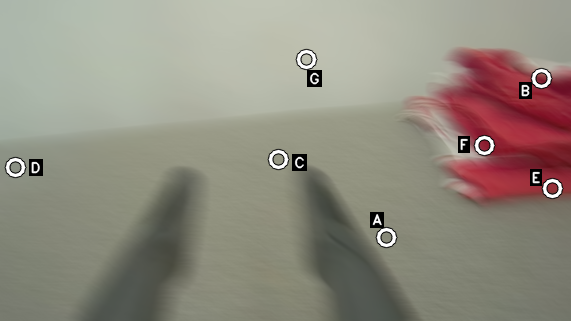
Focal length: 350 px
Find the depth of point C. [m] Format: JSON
{"value_m": 0.359}
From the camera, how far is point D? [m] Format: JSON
{"value_m": 0.404}
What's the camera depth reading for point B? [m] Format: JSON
{"value_m": 0.294}
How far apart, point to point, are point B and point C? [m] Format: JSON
{"value_m": 0.237}
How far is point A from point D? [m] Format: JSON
{"value_m": 0.436}
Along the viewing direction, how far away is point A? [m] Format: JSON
{"value_m": 0.256}
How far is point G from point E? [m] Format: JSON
{"value_m": 0.423}
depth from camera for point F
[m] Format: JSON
{"value_m": 0.307}
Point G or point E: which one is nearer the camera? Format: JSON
{"value": "point E"}
